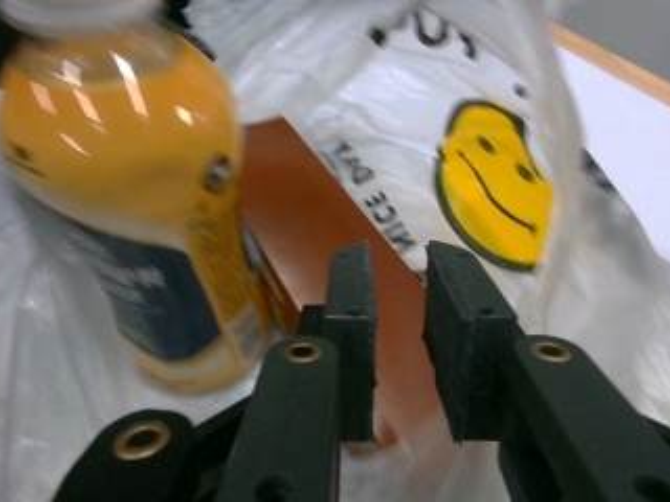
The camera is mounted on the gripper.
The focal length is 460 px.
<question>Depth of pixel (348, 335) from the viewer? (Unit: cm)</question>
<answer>Around 7.9 centimetres</answer>
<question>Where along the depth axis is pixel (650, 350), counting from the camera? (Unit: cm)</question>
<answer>Around 21.1 centimetres</answer>
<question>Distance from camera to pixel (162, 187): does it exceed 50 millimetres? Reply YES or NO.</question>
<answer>YES</answer>
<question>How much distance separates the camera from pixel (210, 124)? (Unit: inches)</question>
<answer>Around 4.6 inches</answer>
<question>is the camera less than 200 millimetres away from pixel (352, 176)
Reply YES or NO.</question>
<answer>NO</answer>
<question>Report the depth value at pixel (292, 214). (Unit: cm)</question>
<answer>Around 20.0 centimetres</answer>
